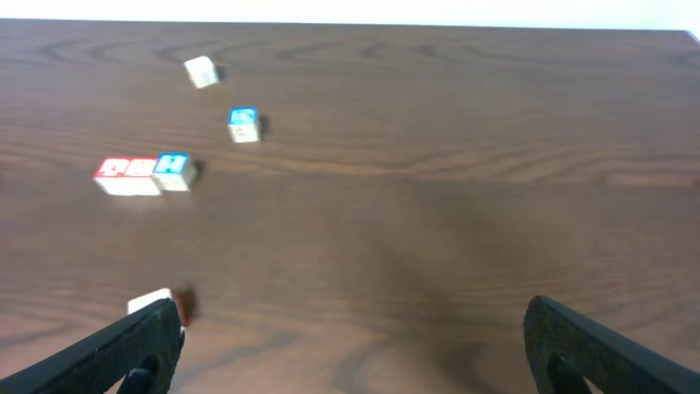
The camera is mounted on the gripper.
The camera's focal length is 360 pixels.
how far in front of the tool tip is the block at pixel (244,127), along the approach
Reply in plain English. Along the tool axis, the block at pixel (244,127) sits beyond the tool tip by 34.9 cm.
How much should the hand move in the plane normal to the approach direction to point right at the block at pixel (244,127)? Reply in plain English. The in-plane displacement from the gripper axis to the block at pixel (244,127) amounts to 12.5 cm left and 3.2 cm down.
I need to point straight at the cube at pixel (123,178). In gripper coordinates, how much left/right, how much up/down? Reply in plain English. The sideways and vertical offset from the gripper's axis to the cube at pixel (123,178) is 24.1 cm left and 6.9 cm down.
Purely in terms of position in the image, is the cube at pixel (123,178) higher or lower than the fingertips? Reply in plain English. The cube at pixel (123,178) is higher in the image.
